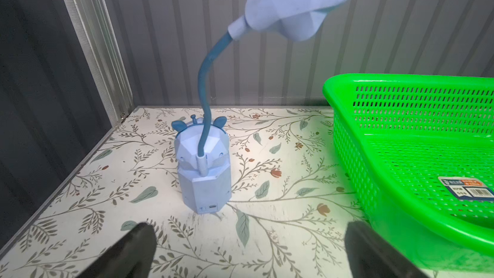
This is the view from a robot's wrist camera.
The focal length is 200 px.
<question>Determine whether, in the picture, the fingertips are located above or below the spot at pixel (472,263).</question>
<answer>above</answer>
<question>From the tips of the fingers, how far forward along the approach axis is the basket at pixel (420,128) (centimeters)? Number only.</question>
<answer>23.5</answer>
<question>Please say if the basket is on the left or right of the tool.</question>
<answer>right</answer>
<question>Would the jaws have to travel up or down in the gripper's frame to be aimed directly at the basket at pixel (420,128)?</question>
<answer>down</answer>
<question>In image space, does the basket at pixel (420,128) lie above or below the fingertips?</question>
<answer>above</answer>
